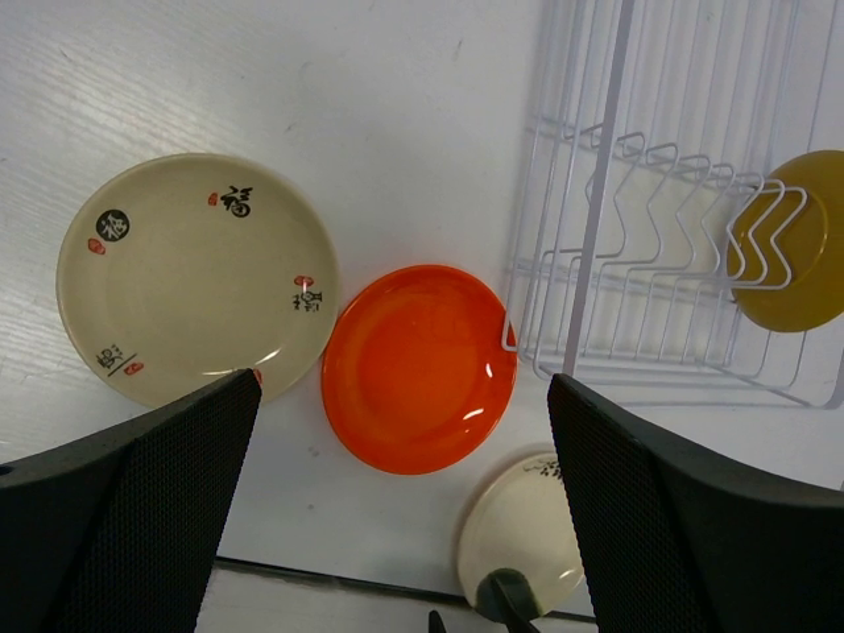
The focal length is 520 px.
- Gust hitting the rack seen at x=673, y=104 on its centre-facing side: would it move left or right in the photo?
a) right b) left
- a
- If you were aiming the camera, would you swing it right or left to put the yellow plate seen at x=807, y=302 dead centre?
a) right b) left
- a
- Splitting the photo down the middle, which half would be safe to throw away if the cream plate seen at x=198, y=276 is needed, left or right?
a) right b) left
- a
